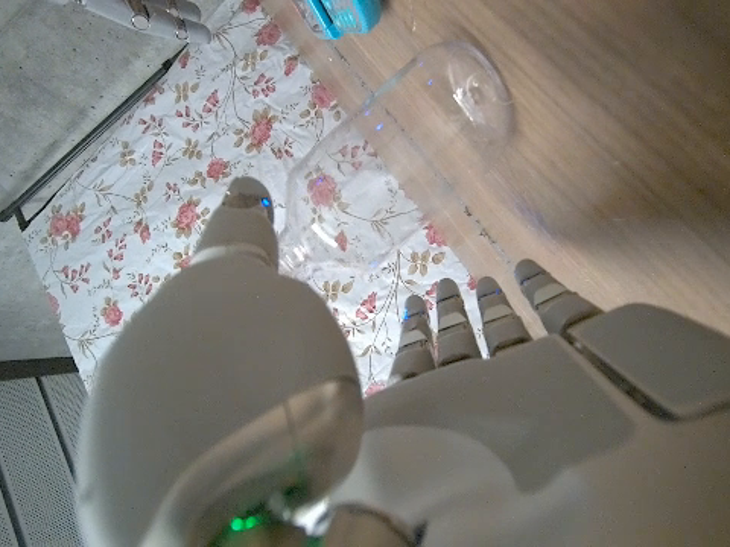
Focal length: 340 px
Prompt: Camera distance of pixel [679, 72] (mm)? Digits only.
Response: 79

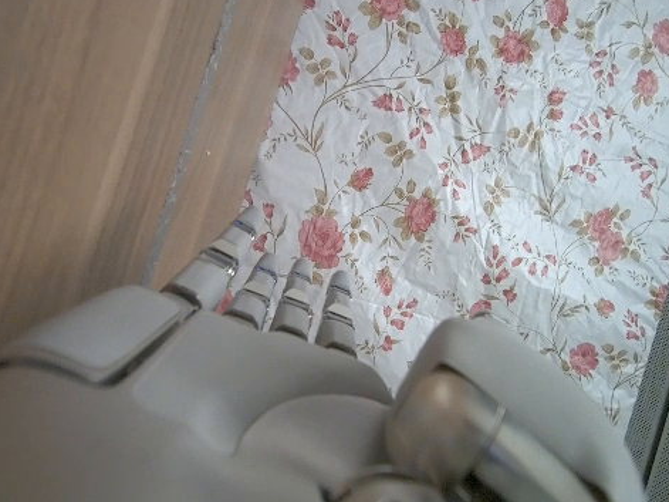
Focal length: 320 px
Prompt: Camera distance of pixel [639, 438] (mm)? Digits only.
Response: 1195

